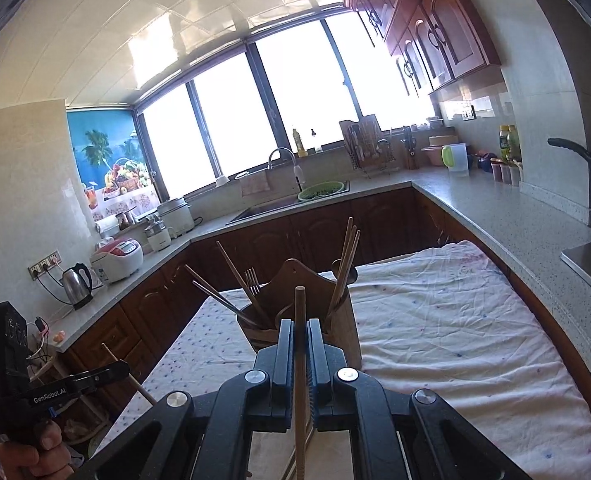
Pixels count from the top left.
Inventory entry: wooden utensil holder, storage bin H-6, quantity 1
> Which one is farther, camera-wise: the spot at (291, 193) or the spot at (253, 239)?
The spot at (291, 193).
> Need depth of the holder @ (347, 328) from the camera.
0.31 meters.
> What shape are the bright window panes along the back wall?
Rectangular
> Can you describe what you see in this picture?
A wooden holder with chopsticks and a fork stands in front of a dark gripper on a cloth-covered table, with kitchen counters, brown cabinets and bright windows behind it.
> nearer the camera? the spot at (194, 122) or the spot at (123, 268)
The spot at (123, 268).
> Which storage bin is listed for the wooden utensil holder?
The wooden utensil holder is listed under storage bin H-6.
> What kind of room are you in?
A kitchen
